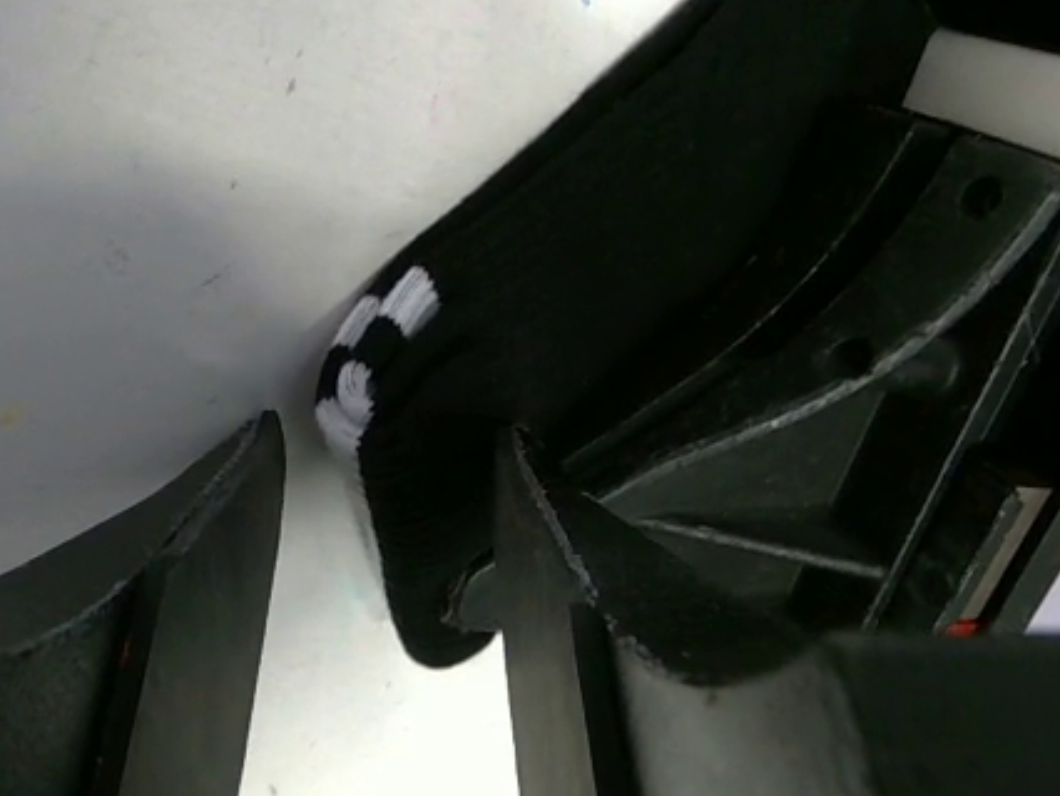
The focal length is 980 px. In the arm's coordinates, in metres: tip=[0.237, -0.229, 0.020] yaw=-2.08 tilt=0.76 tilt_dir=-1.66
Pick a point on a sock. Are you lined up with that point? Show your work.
Sock: at (620, 215)
Where the gripper would land, going straight down: (365, 428)
Gap right in the image: about 0.058 m
Gap up in the image: about 0.017 m
Image right, in the arm's axes = (cos(yaw), sin(yaw)) = (cos(-2.08), sin(-2.08)) = (-0.487, -0.873)
Image up, in the arm's axes = (-sin(yaw), cos(yaw)) = (0.873, -0.487)
Move = gap right * image right + gap up * image up = 0.058 * (-0.487, -0.873) + 0.017 * (0.873, -0.487) = (-0.013, -0.059) m
Goal = tip + move = (0.237, -0.229) + (-0.013, -0.059) = (0.224, -0.288) m
Length of the move = sqrt((-0.013)^2 + (-0.059)^2) = 0.060 m
Lined up (within 0.02 m)? 0.060 >= 0.02, so no
